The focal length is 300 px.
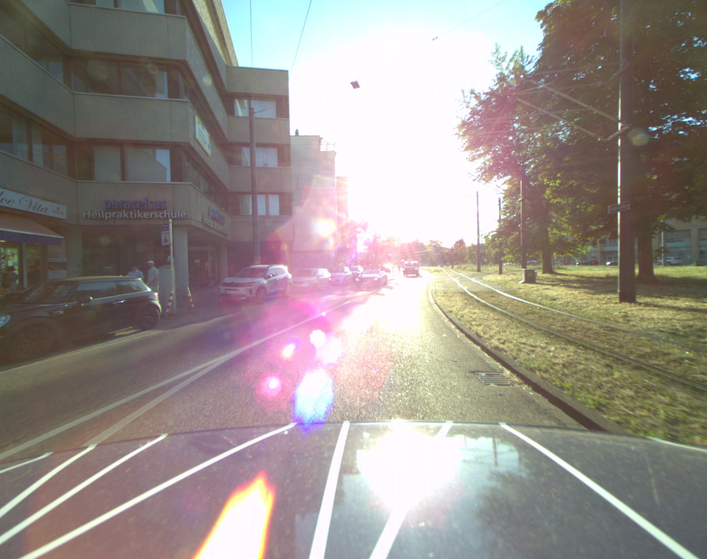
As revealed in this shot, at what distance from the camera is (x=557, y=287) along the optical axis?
15291 millimetres

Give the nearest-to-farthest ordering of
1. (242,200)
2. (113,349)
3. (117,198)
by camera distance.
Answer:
(113,349), (117,198), (242,200)

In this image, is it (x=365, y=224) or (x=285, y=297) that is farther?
(x=365, y=224)

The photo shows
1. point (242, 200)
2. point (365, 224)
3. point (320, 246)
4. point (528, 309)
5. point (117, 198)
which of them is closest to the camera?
point (528, 309)

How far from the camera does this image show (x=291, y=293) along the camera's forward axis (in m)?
15.7

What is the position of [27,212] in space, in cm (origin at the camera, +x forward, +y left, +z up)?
(1059, 1175, 241)

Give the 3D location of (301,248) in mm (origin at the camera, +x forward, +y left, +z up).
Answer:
(39219, 6856, 4000)

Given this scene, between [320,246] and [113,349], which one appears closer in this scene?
[113,349]

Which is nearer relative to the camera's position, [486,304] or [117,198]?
[486,304]

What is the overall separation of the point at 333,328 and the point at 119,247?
59.1 feet

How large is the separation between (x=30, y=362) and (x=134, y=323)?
2114 mm

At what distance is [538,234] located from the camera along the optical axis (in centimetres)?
2096

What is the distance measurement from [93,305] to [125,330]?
0.89 m

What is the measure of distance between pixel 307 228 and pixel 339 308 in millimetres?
29042

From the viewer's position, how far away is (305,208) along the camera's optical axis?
39.1 metres

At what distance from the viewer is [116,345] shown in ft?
22.9

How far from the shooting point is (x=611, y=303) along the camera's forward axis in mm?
10044

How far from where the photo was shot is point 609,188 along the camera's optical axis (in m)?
14.4

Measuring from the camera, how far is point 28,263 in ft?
43.8

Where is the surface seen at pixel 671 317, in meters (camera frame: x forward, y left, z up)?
(7.56, -7.70, -0.91)

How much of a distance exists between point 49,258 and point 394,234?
54.6 m

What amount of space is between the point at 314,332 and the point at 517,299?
980 centimetres

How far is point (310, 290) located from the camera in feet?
58.6
